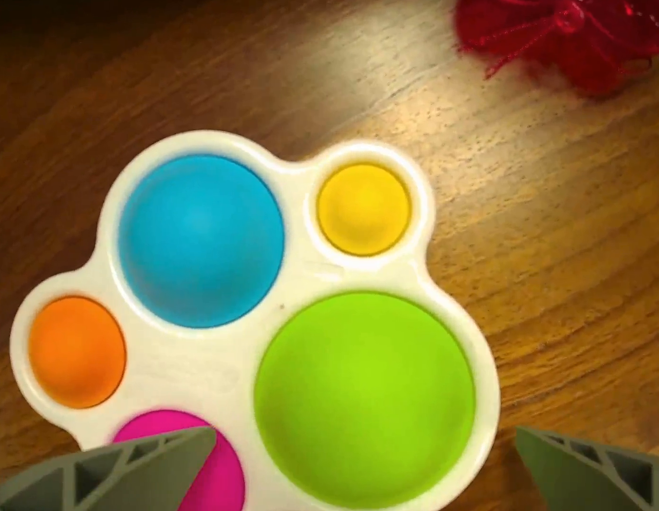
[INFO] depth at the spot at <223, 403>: 126 mm
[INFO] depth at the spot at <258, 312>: 127 mm
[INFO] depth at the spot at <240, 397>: 126 mm
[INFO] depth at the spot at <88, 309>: 132 mm
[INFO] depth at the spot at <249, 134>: 137 mm
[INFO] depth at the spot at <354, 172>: 127 mm
